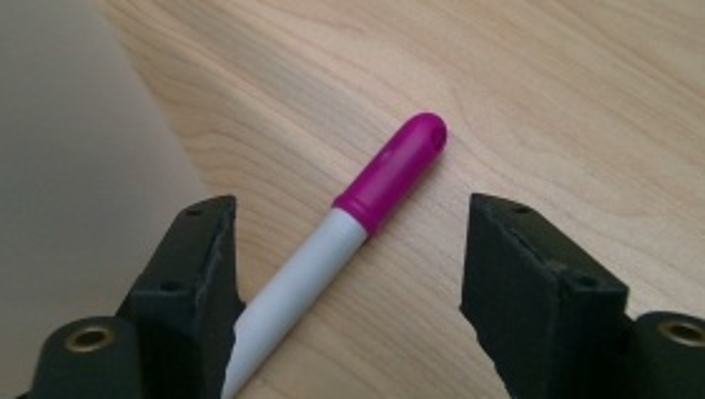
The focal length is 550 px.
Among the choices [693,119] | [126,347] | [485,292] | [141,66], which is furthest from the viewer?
[141,66]

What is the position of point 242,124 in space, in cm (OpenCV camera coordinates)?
(-4.2, -2.9, 20.6)

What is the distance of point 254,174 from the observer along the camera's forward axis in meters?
0.20

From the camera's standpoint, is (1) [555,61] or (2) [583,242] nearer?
(2) [583,242]

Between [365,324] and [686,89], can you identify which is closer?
[365,324]

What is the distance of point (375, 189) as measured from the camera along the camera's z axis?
175mm

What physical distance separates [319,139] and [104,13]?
12.2 centimetres

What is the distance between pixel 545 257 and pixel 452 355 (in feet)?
0.31

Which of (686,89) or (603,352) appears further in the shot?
(686,89)

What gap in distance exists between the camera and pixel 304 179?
7.65 inches

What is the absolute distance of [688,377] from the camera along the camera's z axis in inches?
2.51

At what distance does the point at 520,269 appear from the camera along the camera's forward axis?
0.08 m

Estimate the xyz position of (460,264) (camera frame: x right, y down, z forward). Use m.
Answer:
(0.034, 0.021, 0.178)

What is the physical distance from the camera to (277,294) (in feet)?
0.54

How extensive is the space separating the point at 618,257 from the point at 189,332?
0.485ft

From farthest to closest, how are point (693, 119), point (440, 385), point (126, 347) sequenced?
point (693, 119)
point (440, 385)
point (126, 347)

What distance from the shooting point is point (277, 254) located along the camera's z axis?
183mm

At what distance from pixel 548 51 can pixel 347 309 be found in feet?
0.40

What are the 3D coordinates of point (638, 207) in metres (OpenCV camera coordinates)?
(0.091, 0.002, 0.182)

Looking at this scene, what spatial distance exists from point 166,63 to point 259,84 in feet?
0.14

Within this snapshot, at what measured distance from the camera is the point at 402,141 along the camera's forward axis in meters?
0.18

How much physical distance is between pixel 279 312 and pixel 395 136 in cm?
6.9

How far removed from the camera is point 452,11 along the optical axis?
0.726 feet
